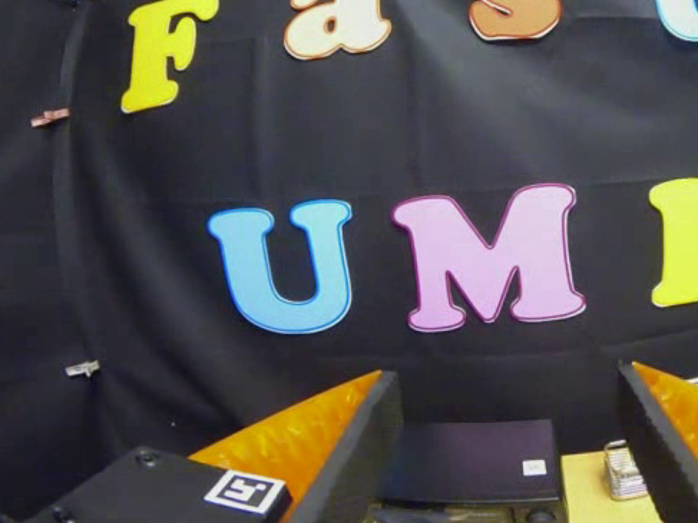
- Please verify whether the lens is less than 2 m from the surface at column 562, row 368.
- Yes
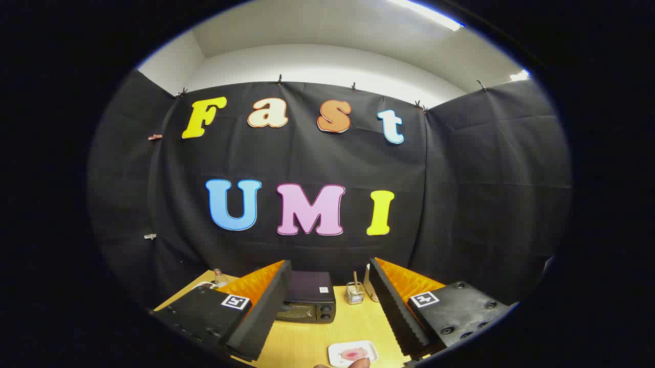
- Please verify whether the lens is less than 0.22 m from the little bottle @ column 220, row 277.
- No
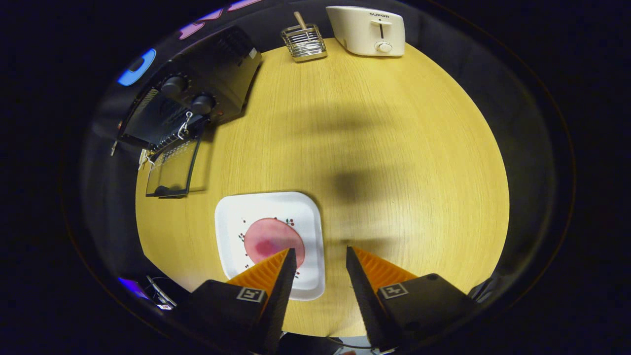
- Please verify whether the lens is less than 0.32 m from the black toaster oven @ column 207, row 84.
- Yes
